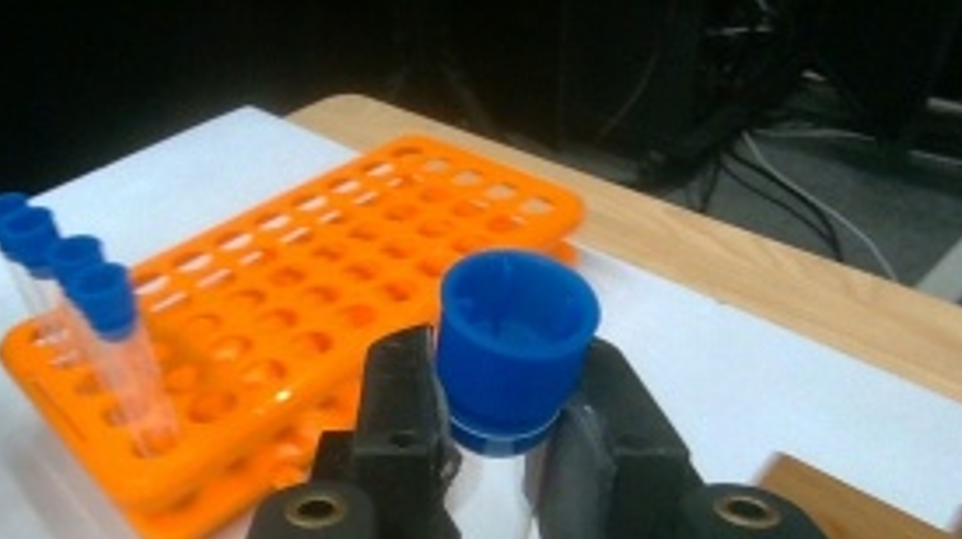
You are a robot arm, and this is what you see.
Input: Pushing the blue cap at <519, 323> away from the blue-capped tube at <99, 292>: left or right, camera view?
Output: Right
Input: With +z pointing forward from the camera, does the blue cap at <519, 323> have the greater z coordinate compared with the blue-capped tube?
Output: No
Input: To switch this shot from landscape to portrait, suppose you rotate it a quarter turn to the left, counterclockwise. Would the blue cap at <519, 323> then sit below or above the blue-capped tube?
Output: Above
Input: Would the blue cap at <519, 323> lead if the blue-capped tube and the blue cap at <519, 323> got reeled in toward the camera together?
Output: Yes
